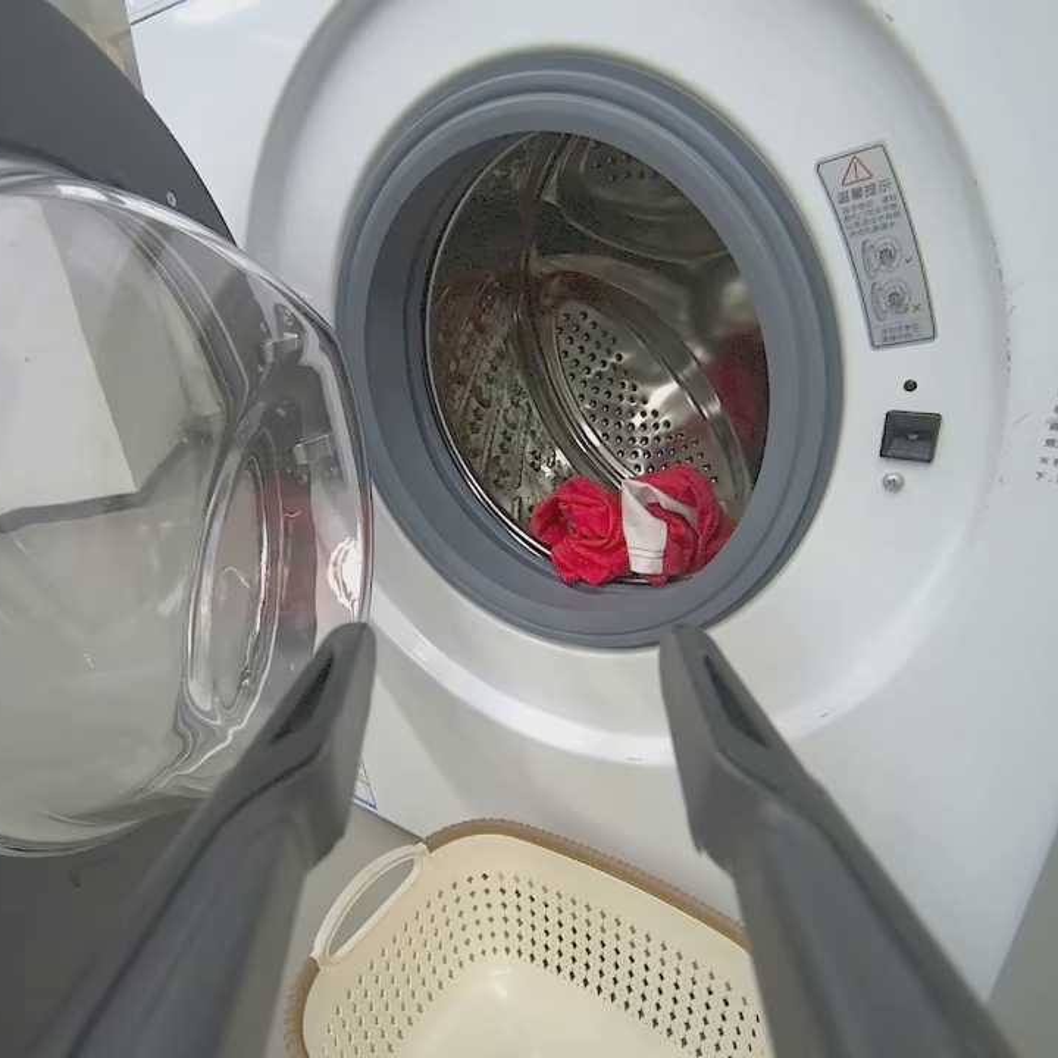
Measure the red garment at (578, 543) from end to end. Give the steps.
Physical span ≈ 8.1 cm
Opposite edges: (571, 481), (583, 581)
Span in the image = sqrt((583 - 571)^2 + (581 - 481)^2) = 101 px
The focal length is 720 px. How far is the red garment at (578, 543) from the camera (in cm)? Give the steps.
Distance from the camera = focal length * physical span / span in the image = 720 * 8.1 / 101 = 57.7 cm
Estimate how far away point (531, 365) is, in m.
0.861
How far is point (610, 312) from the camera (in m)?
0.793
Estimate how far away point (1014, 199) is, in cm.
25.6
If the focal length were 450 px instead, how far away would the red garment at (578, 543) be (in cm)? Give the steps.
Distance from the camera = focal length * physical span / span in the image = 450 * 8.1 / 101 = 36.1 cm
